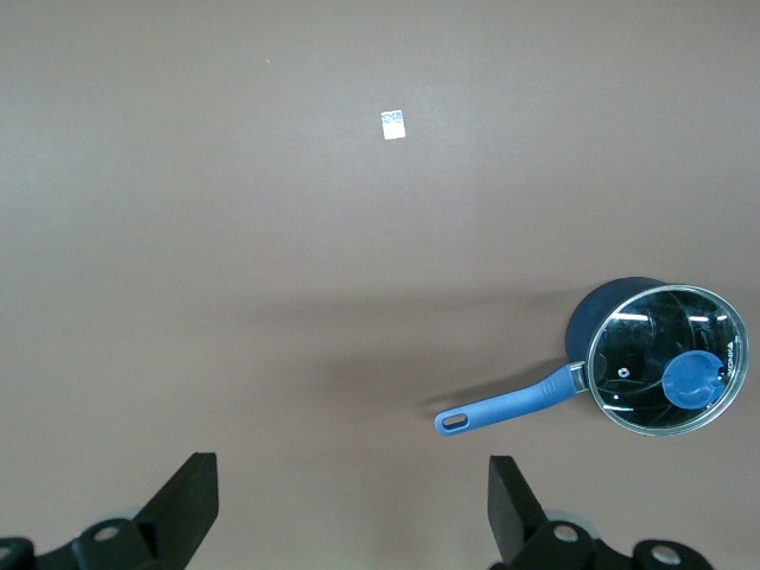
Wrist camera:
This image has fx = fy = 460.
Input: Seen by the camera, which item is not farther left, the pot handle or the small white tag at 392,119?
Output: the pot handle
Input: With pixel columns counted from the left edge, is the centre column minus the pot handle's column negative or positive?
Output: negative
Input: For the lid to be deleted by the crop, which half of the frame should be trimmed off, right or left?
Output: right
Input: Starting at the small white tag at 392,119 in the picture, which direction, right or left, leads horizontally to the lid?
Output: right
